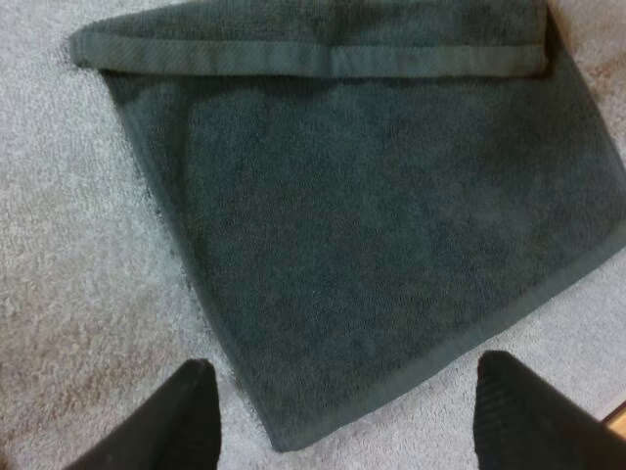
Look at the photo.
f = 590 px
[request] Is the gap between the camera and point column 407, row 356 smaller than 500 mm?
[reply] yes
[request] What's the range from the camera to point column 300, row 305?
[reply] Estimated at 332 mm.
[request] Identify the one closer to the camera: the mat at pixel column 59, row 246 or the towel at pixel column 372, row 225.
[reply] Should be the mat.
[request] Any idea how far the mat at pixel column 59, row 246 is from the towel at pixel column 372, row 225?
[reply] I'd say 170 mm.
